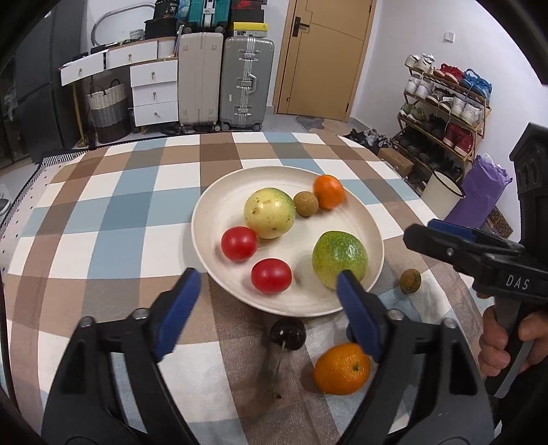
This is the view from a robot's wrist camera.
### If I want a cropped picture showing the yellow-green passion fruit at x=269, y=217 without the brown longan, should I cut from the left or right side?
right

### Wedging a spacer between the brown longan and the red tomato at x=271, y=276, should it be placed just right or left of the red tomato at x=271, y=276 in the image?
right

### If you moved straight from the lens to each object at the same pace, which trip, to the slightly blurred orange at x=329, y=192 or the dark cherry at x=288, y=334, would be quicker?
the dark cherry

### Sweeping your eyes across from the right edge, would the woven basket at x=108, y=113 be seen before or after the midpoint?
after

